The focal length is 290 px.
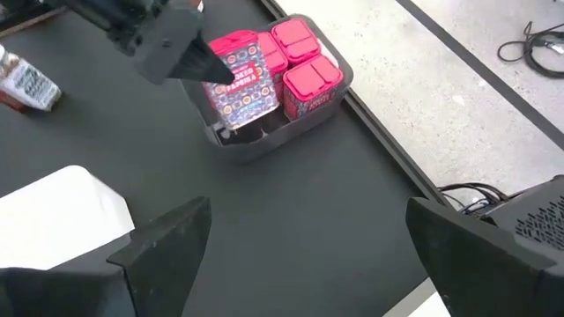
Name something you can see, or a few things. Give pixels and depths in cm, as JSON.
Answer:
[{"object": "grey bin", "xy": [263, 140], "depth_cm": 35.7}, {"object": "pink cube box", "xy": [238, 75], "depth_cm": 28.3}]

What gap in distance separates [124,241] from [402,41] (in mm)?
1747

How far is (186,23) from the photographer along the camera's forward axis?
0.576ft

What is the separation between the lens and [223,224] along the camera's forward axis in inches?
14.60

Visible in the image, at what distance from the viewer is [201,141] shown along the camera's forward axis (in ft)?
1.364

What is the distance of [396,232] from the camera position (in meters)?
0.361

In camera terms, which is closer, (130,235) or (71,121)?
(130,235)

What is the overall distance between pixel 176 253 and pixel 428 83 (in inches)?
63.01

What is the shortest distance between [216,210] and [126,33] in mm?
232

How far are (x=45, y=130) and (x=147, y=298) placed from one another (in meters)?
0.495

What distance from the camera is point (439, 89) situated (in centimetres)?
141.2

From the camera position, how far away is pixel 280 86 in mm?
374

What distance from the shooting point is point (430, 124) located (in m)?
1.338

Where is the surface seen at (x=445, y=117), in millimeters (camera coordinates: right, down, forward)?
(771, -201, 1351)

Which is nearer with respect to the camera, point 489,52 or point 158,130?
point 158,130

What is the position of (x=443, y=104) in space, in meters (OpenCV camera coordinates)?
(0.780, -0.270, 1.380)

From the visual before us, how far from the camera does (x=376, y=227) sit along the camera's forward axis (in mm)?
363

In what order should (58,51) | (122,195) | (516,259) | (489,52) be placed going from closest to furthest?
(516,259), (122,195), (58,51), (489,52)
